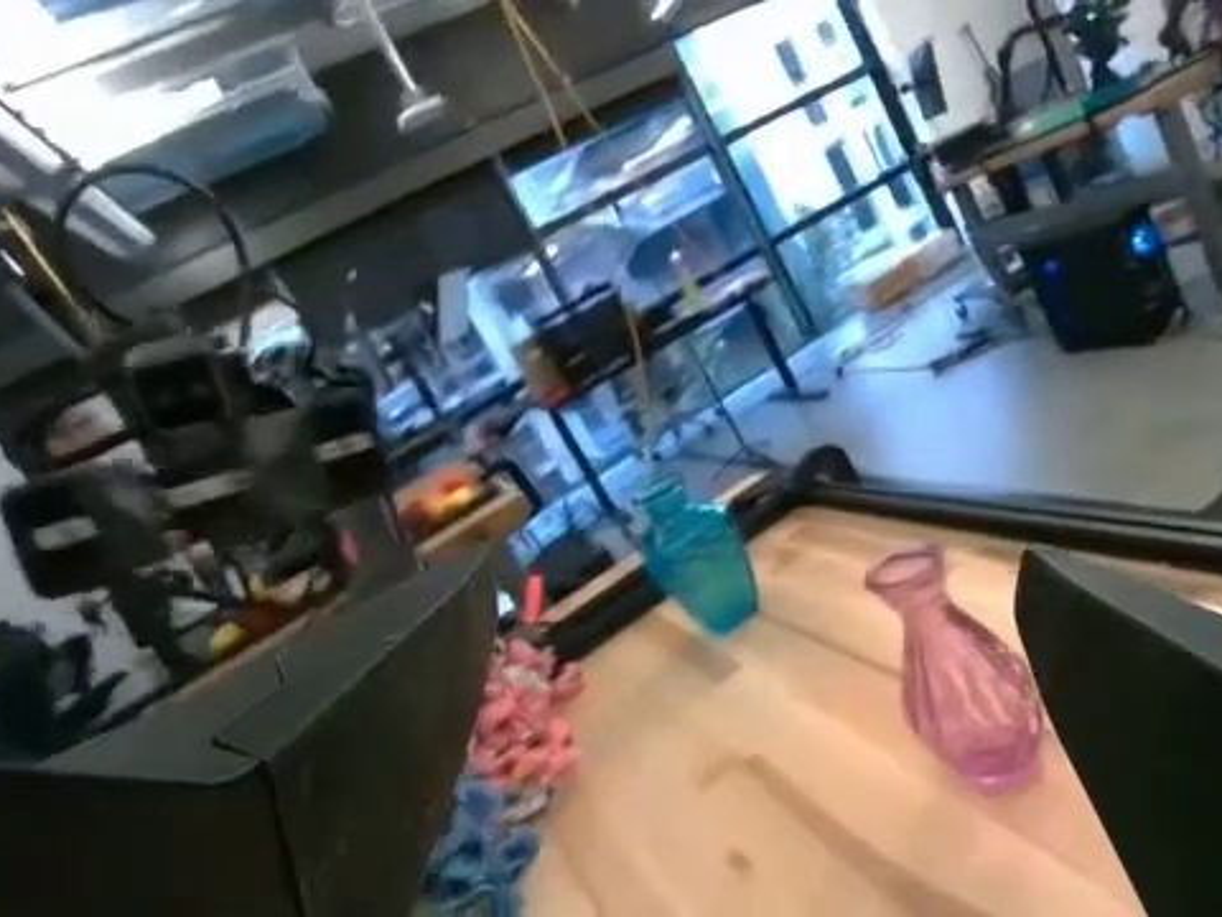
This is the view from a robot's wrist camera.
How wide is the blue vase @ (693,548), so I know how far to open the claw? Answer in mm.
77 mm
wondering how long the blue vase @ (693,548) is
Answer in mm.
128 mm
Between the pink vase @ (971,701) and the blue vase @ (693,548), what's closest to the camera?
the pink vase
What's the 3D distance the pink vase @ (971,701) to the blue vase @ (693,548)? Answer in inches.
11.9 in
